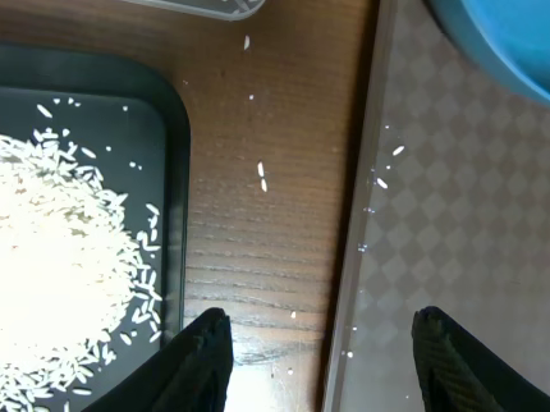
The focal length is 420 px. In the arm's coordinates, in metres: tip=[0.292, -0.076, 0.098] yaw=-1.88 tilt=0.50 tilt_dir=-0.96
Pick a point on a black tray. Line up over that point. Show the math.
Black tray: at (13, 77)
Spot straight below the gripper: (243, 237)
Offset right in the image ≈ -0.091 m
Offset up in the image ≈ 0.069 m
Image right, in the arm's axes = (cos(yaw), sin(yaw)) = (cos(-1.88), sin(-1.88)) = (-0.304, -0.953)
Image up, in the arm's axes = (-sin(yaw), cos(yaw)) = (0.953, -0.304)
Move = offset right × image right + offset up × image up = -0.091 × (-0.304, -0.953) + 0.069 × (0.953, -0.304) = (0.093, 0.066) m
New position = tip + move = (0.292, -0.076) + (0.093, 0.066) = (0.385, -0.010) m
Distance to move = √(0.093² + 0.066²) = 0.114 m
Lined up to begin with (within 0.02 m)? 0.114 ≥ 0.02, so no
